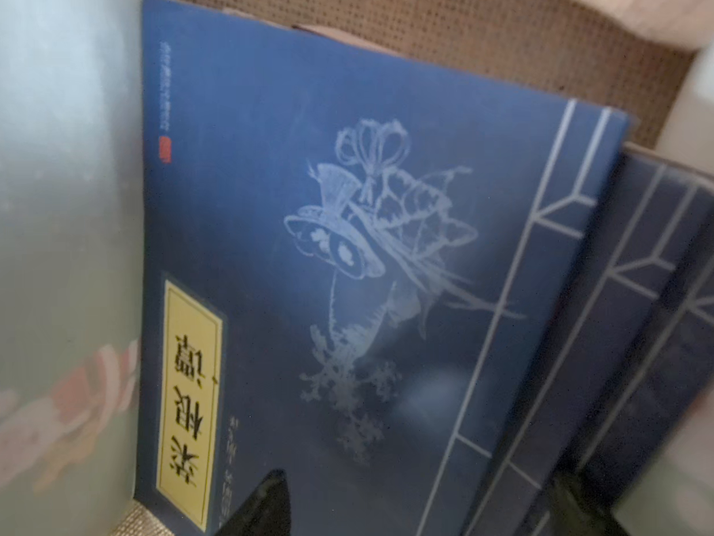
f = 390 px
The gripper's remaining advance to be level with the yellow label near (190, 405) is 5 cm.
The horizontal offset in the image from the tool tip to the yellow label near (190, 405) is 9 cm to the left.
